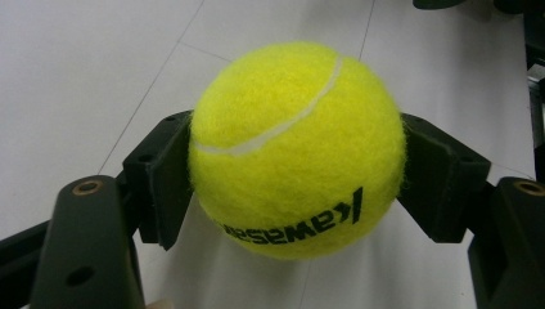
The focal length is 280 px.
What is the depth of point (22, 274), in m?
0.06
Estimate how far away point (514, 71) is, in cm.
18.0
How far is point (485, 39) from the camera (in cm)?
18.7
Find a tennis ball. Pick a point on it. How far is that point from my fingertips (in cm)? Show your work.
Where the fingertips would meet: pixel (284, 142), depth ≈ 10.8 cm
Tennis ball: pixel (297, 142), depth ≈ 5.8 cm
Ahead = object depth − fingertip depth = 5.8 − 10.8 = -5.0 cm
Right of the fingertips ≈ 0.1 cm
Down from the fingertips ≈ 0.2 cm
Total distance = √(ahead² + right² + down²) = √((-5.0)² + 0.1² + 0.2²) = 5.0 cm
